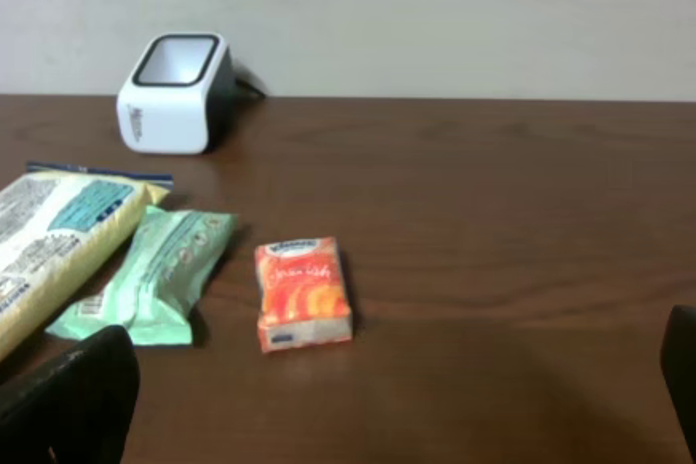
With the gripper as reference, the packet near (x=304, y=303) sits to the left.
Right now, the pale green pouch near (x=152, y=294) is two hundred forty millimetres from the gripper tips.
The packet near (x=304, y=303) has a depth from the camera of two hundred ninety-one millimetres.
